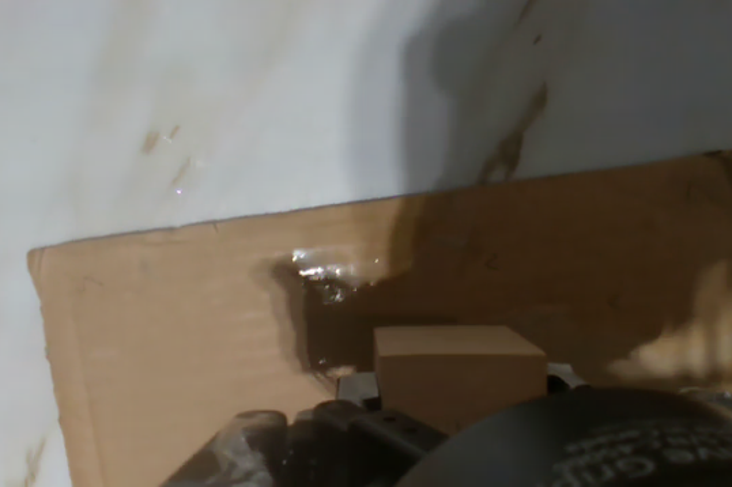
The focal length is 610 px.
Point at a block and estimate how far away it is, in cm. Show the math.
Position in the image: (457, 372)
Endpoints: (377, 380), (546, 380)
Apparent span = 546 - 377 = 169 px
Real span ≈ 4.4 cm
Depth = focal length * real span / apparent span = 610 * 4.4 / 169 = 15.9 cm
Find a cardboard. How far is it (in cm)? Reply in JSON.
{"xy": [172, 324], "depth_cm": 25.0}
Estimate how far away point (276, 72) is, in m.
0.244
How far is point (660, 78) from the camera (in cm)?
24.6
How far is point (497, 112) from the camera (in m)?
0.247
